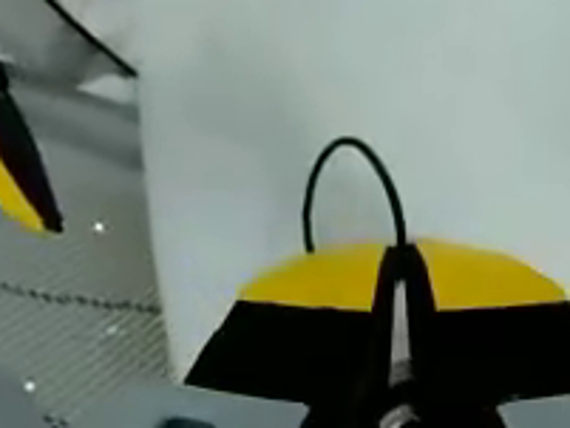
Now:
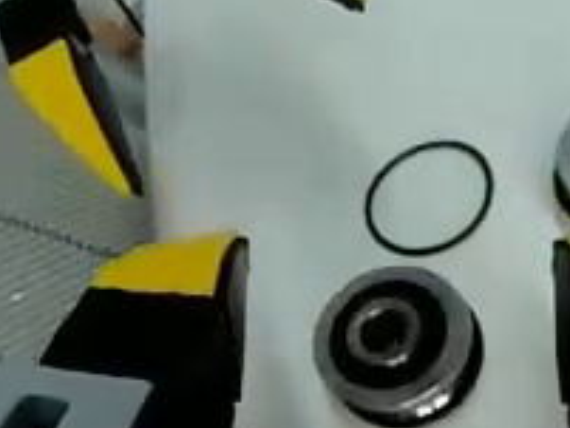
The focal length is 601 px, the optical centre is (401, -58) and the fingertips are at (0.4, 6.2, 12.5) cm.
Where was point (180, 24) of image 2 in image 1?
[164, 55]
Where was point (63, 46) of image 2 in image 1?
out of view
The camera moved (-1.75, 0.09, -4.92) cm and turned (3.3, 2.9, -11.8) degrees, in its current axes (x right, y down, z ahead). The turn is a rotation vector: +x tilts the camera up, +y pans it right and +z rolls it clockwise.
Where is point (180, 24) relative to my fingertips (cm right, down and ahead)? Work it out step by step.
Match in image 1: (164, 55)
Lens distortion: large, but it has little effect on this depth
Without the rotation = (164, 55) rotated by (-3.3, -2.9, 11.8) degrees = (103, 38)
Shift in x = 103 - 180 = -77 px
Pixels from centre = 103 - 401 = -298 px
Depth = (focal length * move right - pixels from centre * move ahead) / shift = (601 * (-1.75) - (-298) * (-4.92)) / (-77) = (-1051.75 - 1466.16) / (-77) = -2517.91 / (-77) = 32.7 cm
Right of the camera ~ -12.7 cm
Down from the camera ~ 4.7 cm
From the fingertips = (right, down, depth) - fingertips = (-12.7, 4.7, 32.7) - (0.4, 6.2, 12.5) = (-13.1, -1.5, 20.2) cm
Between the fingers? no
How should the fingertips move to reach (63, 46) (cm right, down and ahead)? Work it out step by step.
Match in image 1: out of view, so can't triangulate
Depth by eye ~ 14.6 cm
Right of the camera ~ -9.4 cm
Down from the camera ~ 2.9 cm
From the fingertips = (right, down, depth) - fingertips = (-9.4, 2.9, 14.6) - (0.4, 6.2, 12.5) = (-9.8, -3.3, 2.1) cm
Between the fingers? no
